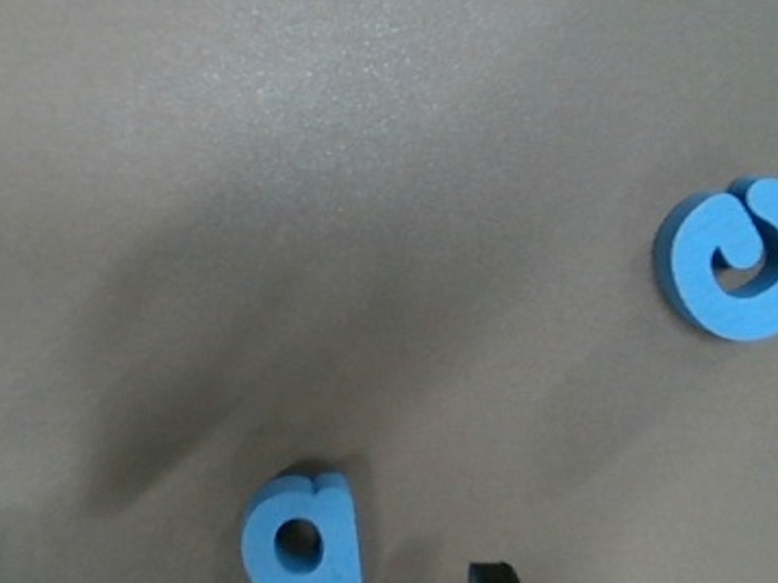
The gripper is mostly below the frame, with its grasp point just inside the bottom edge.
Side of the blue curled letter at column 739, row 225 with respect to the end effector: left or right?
right
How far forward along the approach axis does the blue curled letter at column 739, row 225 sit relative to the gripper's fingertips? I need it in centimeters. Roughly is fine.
approximately 1 cm
